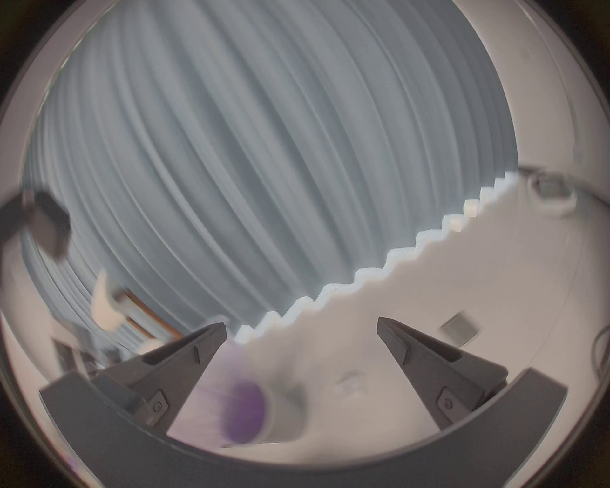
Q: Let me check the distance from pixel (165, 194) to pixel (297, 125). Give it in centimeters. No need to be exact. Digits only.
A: 63
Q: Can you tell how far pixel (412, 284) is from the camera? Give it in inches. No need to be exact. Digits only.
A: 26
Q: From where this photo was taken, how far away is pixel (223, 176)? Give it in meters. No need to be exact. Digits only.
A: 0.56
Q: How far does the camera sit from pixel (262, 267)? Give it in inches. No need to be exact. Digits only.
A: 31
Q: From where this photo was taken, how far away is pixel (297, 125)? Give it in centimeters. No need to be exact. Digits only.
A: 52
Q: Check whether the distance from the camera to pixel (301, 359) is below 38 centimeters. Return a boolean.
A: False
